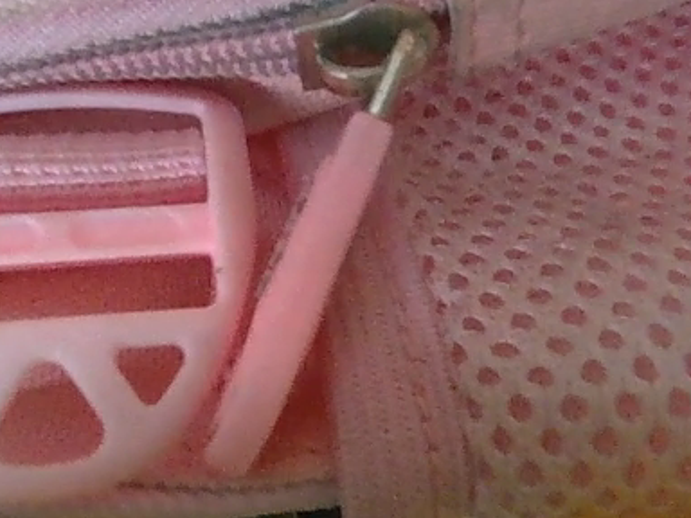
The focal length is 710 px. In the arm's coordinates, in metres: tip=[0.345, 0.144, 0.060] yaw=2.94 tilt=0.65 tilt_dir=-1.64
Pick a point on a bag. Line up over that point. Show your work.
Bag: at (357, 137)
Where the gripper would land: (333, 438)
Offset right in the image ≈ 0.006 m
Offset up in the image ≈ 0.032 m
Image right, in the arm's axes = (cos(yaw), sin(yaw)) = (cos(2.94), sin(2.94)) = (-0.980, 0.200)
Image up, in the arm's axes = (-sin(yaw), cos(yaw)) = (-0.200, -0.980)
Move = offset right * image right + offset up * image up = 0.006 * (-0.980, 0.200) + 0.032 * (-0.200, -0.980) = (-0.012, -0.030) m
New position = tip + move = (0.345, 0.144) + (-0.012, -0.030) = (0.333, 0.114) m
Length of the move = sqrt((-0.012)^2 + (-0.030)^2) = 0.032 m
Lined up before moving (within 0.02 m)? 0.032 >= 0.02, so no
